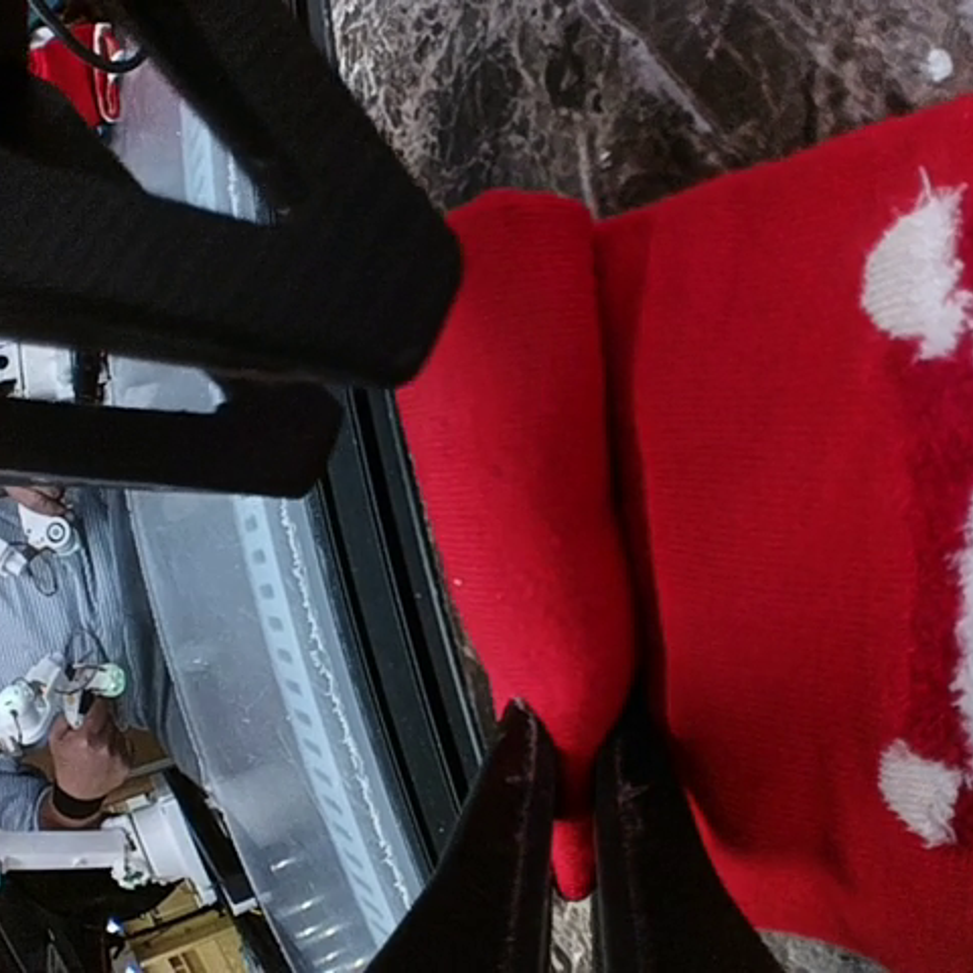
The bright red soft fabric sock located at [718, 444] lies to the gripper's right.
